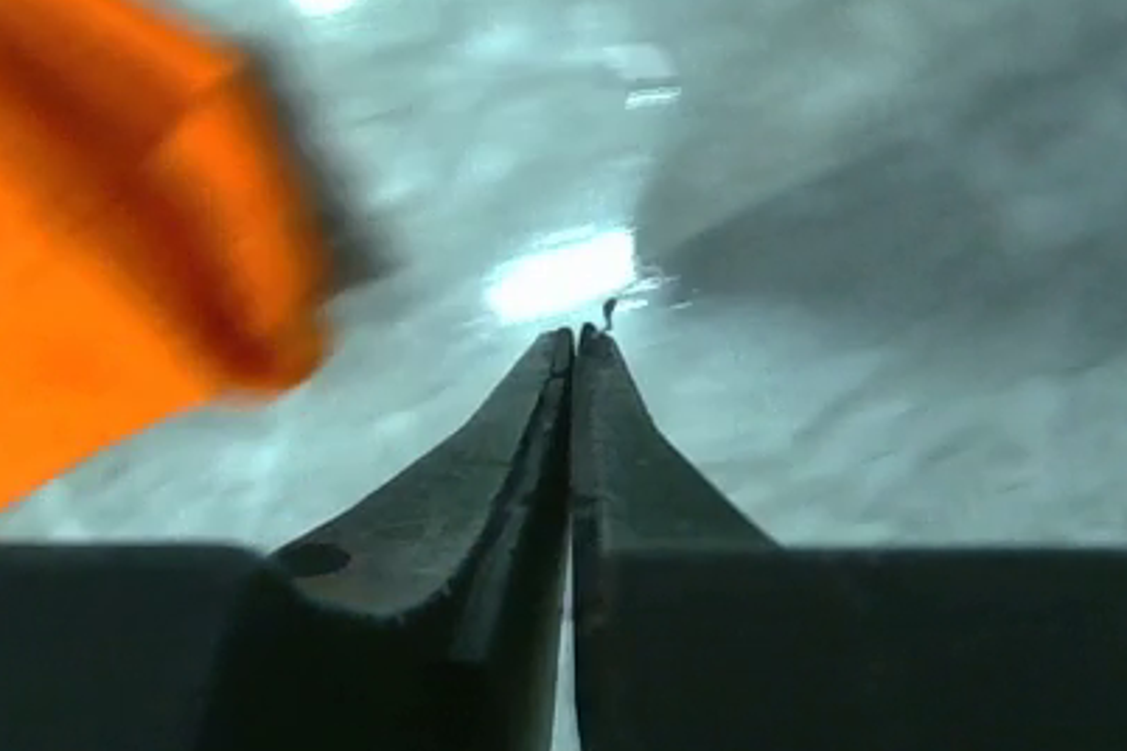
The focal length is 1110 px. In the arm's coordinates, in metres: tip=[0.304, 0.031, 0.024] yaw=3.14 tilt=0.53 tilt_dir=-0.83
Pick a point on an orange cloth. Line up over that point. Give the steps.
Orange cloth: at (9, 231)
Spot straight below the gripper: (616, 308)
Error right in the image ~ -0.091 m
Error up in the image ~ 0.007 m
Image right, in the arm's axes = (cos(yaw), sin(yaw)) = (cos(3.14), sin(3.14)) = (-1.000, 0.002)
Image up, in the arm's axes = (-sin(yaw), cos(yaw)) = (-0.002, -1.000)
Move = error right * image right + error up * image up = -0.091 * (-1.000, 0.002) + 0.007 * (-0.002, -1.000) = (0.091, -0.007) m
Goal = tip + move = (0.304, 0.031) + (0.091, -0.007) = (0.395, 0.024) m
Distance to move = sqrt(0.091**2 + (-0.007)**2) = 0.091 m
Lined up already (within 0.02 m)? 0.091 >= 0.02, so no
